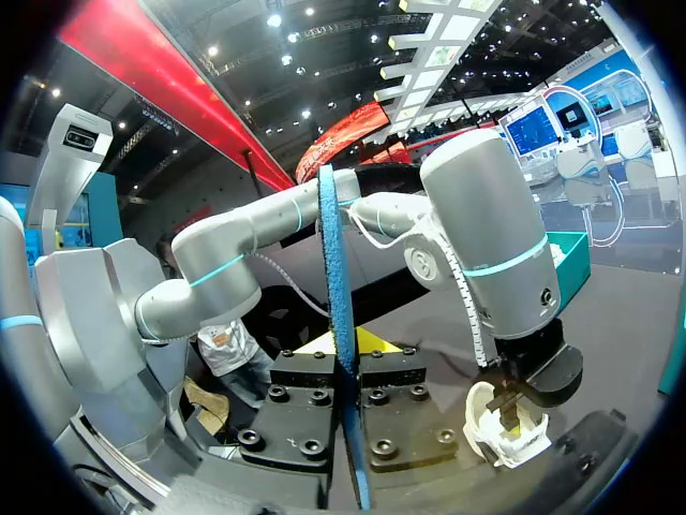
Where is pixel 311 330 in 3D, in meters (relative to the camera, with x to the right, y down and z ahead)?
(-0.451, 1.038, 2.670)

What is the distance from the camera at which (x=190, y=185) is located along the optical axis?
5.63 m

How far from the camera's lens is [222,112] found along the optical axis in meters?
4.32

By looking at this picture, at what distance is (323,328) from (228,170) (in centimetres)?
598.6

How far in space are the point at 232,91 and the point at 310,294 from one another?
5288 mm

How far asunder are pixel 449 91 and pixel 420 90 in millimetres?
1343

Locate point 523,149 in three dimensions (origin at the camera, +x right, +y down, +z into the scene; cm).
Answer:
(551.5, -305.8, 505.1)

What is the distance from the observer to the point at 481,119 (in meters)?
6.67

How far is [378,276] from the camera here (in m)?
2.72

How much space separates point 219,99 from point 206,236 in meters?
6.09

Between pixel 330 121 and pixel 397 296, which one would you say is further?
pixel 330 121

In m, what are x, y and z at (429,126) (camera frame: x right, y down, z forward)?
(2.974, -4.419, 7.086)

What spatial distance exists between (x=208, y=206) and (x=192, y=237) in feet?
22.50

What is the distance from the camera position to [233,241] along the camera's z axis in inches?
14.67

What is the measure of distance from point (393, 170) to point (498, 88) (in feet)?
27.19

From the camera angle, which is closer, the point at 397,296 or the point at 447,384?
the point at 447,384

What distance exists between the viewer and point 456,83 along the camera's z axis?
18.959 feet

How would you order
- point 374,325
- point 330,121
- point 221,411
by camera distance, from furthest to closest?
point 330,121, point 221,411, point 374,325

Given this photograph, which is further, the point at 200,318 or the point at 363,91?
the point at 363,91

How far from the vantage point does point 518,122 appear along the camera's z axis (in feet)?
15.90

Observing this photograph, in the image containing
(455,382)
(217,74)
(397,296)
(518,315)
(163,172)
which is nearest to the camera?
(518,315)

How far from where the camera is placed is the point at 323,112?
610.7 cm

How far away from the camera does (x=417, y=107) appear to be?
6.56 metres
